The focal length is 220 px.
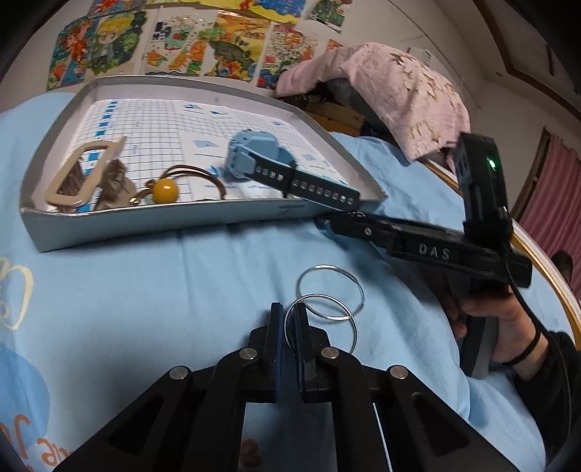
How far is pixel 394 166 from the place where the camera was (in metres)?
0.364

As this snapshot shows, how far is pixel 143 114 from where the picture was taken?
0.179 metres

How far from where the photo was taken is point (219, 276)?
0.378 feet

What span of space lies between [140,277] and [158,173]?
0.295 feet

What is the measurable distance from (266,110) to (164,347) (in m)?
0.383

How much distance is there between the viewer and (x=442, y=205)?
287 mm

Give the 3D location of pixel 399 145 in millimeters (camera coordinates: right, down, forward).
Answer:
(241, -232, 396)

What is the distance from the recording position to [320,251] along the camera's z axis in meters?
0.160

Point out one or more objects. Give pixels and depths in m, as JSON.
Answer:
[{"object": "pink cloth", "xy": [392, 94], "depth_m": 0.407}]

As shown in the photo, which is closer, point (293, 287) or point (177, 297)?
point (177, 297)

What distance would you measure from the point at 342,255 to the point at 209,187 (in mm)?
117

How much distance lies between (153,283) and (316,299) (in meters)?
0.089

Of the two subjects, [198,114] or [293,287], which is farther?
[198,114]

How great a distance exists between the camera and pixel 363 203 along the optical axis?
0.228 m

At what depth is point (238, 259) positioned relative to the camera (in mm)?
130

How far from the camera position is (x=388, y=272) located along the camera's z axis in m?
0.159

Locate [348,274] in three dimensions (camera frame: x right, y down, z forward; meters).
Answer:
(0.042, 0.014, 0.147)

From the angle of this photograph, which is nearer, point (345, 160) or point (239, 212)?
point (239, 212)
